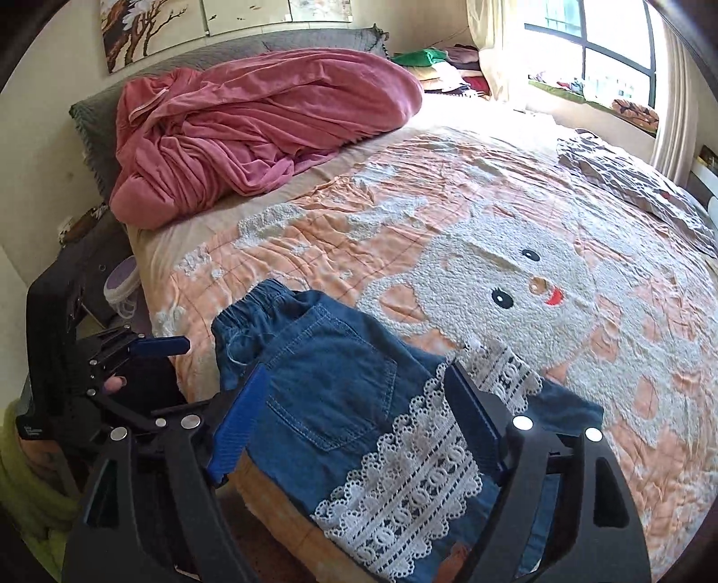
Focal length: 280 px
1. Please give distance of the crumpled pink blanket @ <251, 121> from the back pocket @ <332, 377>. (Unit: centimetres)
64.6
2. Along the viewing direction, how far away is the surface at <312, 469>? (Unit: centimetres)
17.9
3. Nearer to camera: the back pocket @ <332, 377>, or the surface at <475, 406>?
surface at <475, 406>
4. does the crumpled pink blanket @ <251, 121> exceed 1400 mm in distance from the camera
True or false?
False.
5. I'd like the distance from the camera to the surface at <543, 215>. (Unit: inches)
16.1
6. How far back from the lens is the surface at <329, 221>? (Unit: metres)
0.433
